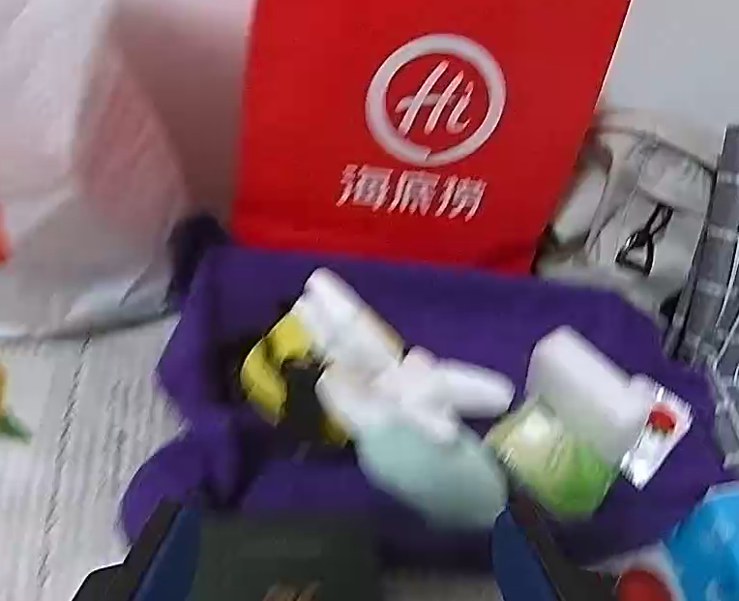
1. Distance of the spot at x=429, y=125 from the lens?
35.5 cm.
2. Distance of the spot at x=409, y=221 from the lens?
39.9 cm.
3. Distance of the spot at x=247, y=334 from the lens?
33.3 cm.
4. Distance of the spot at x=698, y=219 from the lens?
42.9 cm.
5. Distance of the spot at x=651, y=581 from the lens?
29.8 cm.
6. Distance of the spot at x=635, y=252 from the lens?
45.1 cm.
